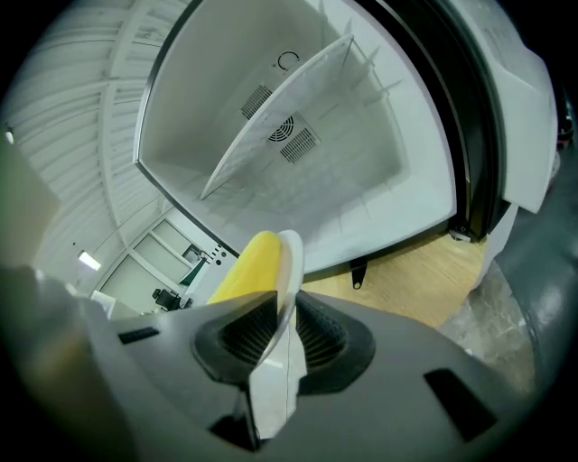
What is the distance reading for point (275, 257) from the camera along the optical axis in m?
0.134

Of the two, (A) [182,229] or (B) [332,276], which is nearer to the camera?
(B) [332,276]

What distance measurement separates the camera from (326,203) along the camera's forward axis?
377 millimetres

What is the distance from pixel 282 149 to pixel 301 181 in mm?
99

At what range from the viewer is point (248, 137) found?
0.618 feet

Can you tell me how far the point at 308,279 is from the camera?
0.300m

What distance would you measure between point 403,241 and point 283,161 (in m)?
0.316

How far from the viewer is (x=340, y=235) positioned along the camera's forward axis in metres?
0.270

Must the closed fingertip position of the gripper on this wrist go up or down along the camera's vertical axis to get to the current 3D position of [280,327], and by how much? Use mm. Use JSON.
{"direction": "down", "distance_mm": 31}

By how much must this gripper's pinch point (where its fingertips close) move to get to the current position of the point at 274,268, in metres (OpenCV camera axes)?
(-0.008, -0.015, 0.022)

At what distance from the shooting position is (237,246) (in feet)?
0.919

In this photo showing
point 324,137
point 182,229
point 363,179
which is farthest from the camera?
point 182,229

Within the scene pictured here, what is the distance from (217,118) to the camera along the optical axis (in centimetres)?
27.3

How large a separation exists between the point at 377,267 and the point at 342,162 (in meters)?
0.247

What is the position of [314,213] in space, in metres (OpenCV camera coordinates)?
(0.075, -0.048, 0.401)

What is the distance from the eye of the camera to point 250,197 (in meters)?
0.366

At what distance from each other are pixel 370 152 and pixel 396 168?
0.067 m

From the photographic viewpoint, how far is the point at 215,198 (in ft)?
0.923

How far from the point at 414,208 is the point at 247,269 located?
257 millimetres

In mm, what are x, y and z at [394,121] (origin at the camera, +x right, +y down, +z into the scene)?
(161, -167, 145)

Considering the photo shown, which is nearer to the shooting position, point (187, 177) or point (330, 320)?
point (330, 320)

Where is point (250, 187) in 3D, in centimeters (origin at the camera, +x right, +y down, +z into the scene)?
(-11.4, -12.3, 38.0)

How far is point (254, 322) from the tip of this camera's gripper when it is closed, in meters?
0.035

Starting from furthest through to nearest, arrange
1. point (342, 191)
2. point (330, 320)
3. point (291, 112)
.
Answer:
point (342, 191), point (291, 112), point (330, 320)

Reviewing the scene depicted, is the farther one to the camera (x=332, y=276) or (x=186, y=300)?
(x=186, y=300)

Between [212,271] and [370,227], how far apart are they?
2.541 metres

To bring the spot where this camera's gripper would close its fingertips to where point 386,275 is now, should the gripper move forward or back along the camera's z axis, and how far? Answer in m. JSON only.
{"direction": "forward", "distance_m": 0.091}
